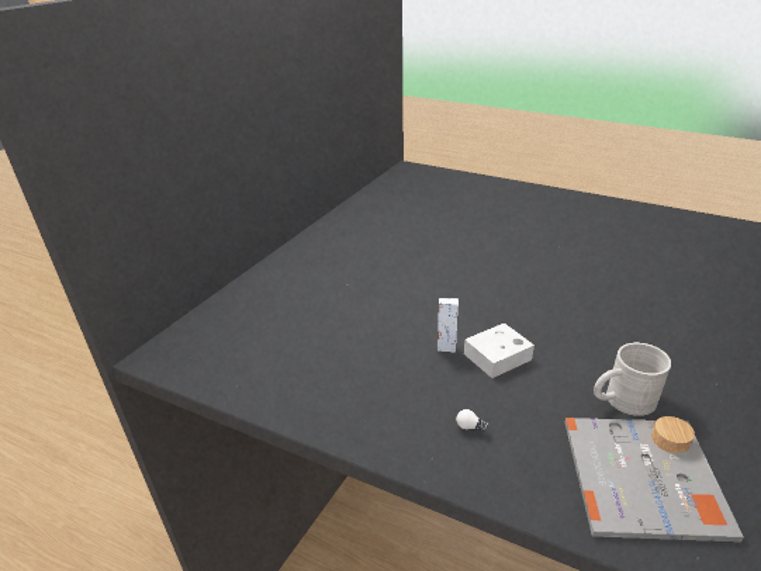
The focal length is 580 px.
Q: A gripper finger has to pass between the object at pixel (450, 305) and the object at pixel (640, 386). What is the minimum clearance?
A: 22.3 centimeters.
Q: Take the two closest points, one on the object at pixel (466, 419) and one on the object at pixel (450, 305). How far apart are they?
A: 15.0 centimeters.
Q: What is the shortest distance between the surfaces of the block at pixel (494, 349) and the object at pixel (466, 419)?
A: 9.8 centimeters.
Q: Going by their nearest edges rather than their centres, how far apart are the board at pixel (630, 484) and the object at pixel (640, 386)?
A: 1.7 centimeters.
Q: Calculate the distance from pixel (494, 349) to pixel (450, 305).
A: 9.5 centimeters.
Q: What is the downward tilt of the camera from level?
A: 32°.
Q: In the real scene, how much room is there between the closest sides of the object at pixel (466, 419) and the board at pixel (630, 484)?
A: 10.7 centimeters.
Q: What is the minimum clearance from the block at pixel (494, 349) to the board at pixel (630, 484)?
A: 12.7 centimeters.
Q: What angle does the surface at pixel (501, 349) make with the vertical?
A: 89°.
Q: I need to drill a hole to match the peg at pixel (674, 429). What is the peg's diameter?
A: 4.8 centimeters.
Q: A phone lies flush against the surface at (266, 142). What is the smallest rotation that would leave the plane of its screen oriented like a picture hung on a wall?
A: 0°.
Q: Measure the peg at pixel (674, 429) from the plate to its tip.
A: 2.0 centimeters.
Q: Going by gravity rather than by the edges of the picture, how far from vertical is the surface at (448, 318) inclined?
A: 0°.
